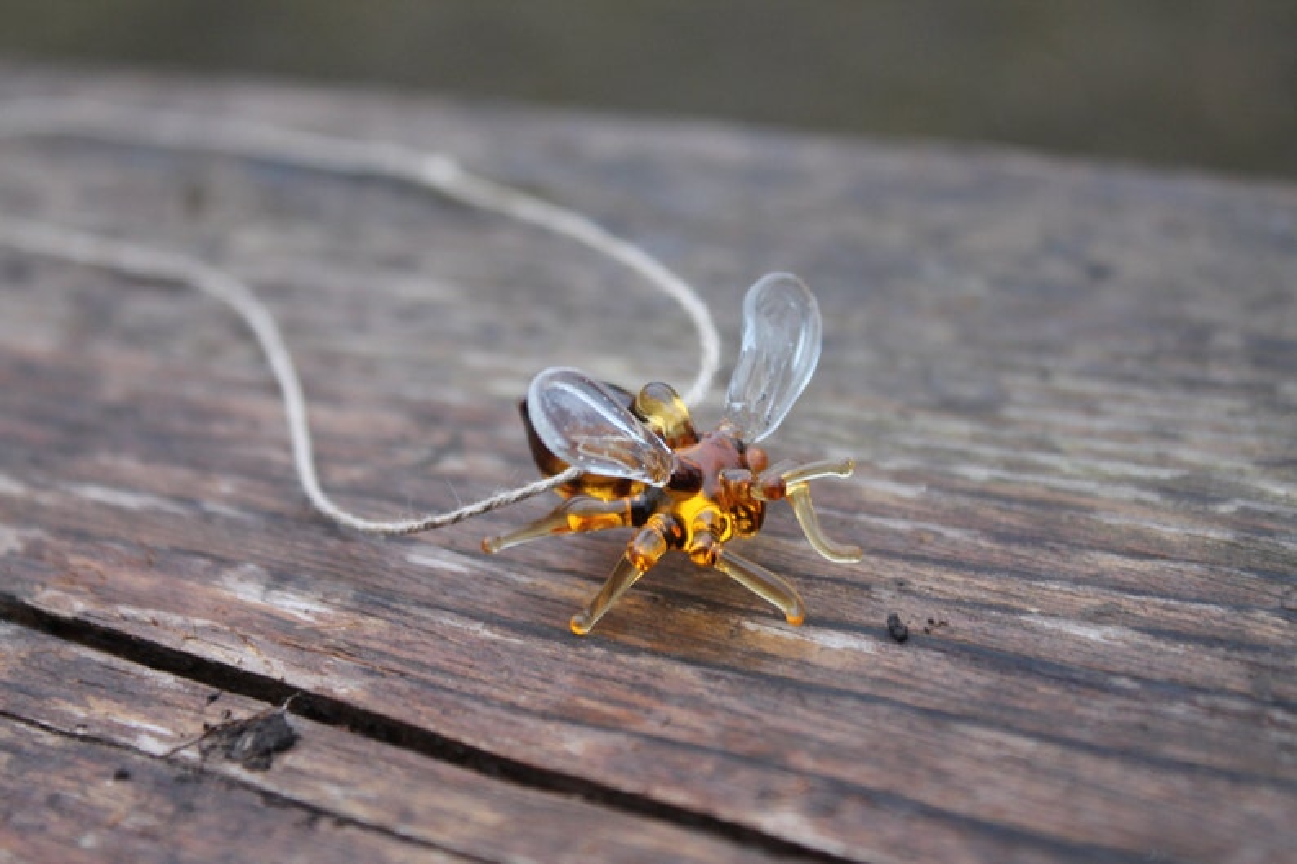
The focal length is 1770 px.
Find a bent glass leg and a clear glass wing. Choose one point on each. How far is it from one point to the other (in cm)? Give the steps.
Bent glass leg: pixel (817, 531), depth ≈ 13.8 cm
Clear glass wing: pixel (773, 355), depth ≈ 14.7 cm
Gap across the image ≈ 1.4 cm
Depth gap = 14.7 − 13.8 = 0.9 cm
Distance = √(gap across the image² + depth gap²) = √(1.4² + 0.9²) = 1.7 cm
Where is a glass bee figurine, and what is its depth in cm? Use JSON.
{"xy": [681, 459], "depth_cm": 14.1}
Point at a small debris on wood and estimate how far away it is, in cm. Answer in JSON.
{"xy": [250, 740], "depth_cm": 12.8}
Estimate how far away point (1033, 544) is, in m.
0.14
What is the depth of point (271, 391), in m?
0.17
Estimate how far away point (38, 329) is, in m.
0.19
